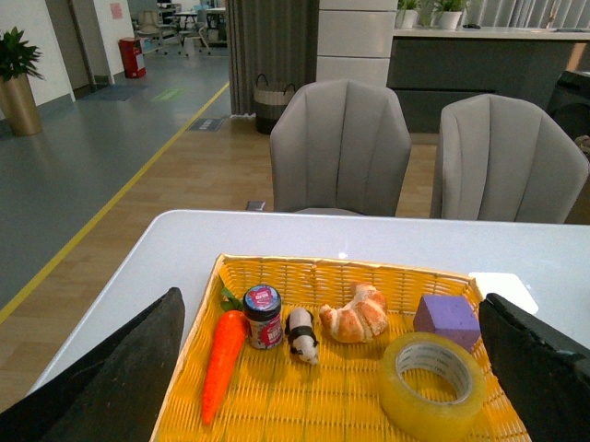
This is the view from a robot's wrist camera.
* **distance camera to the tape at pixel (429, 415):** 14.5 inches
* **range to point (133, 418):** 3.0 inches
* **point (230, 277) range from camera:** 21.5 inches
* **more distant of point (367, 200) / point (560, 360):** point (367, 200)
